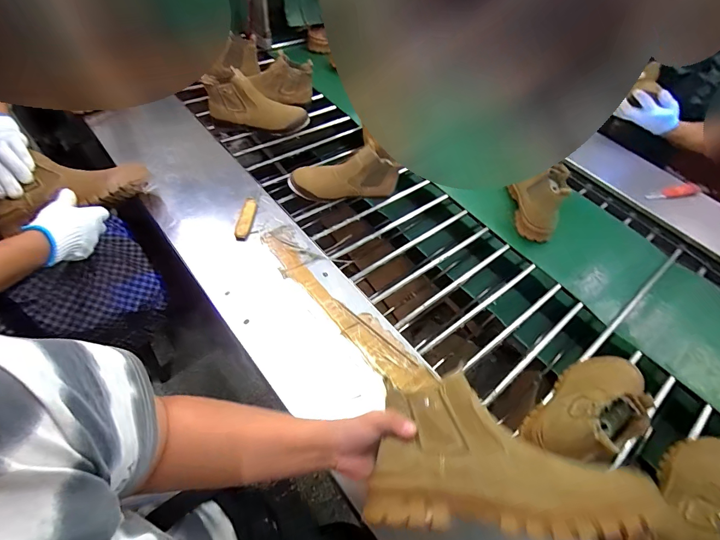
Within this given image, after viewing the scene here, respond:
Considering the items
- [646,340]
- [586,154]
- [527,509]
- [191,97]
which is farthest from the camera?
[586,154]

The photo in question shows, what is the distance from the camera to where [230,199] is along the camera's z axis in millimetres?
850

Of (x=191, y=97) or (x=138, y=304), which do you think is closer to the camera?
(x=138, y=304)

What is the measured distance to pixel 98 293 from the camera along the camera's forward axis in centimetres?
81.7

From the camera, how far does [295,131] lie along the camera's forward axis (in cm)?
108.3

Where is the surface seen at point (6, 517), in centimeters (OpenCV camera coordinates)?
(-16.9, 11.8, 17.6)

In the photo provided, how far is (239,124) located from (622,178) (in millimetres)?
1462

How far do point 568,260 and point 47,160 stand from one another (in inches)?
46.42

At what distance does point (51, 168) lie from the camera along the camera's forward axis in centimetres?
70.5

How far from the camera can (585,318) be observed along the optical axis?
1271 millimetres

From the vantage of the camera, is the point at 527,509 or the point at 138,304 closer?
the point at 527,509

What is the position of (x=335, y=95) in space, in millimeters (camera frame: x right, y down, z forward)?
(-85, -621, 1287)

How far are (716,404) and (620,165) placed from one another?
1020 mm

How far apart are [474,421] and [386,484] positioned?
0.114m

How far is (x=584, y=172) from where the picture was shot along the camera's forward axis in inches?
45.32

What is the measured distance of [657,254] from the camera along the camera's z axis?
3.273 feet

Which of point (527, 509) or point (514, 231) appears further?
point (514, 231)

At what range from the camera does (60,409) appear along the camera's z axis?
0.210 m

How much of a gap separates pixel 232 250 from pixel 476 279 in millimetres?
906

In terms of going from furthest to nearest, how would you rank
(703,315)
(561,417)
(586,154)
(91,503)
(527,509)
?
(586,154) > (703,315) > (561,417) > (527,509) > (91,503)

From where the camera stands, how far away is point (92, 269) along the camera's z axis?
81.5 centimetres

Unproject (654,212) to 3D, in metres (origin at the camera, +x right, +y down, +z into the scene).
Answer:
(0.875, -0.173, 1.075)

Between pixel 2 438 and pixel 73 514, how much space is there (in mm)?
65
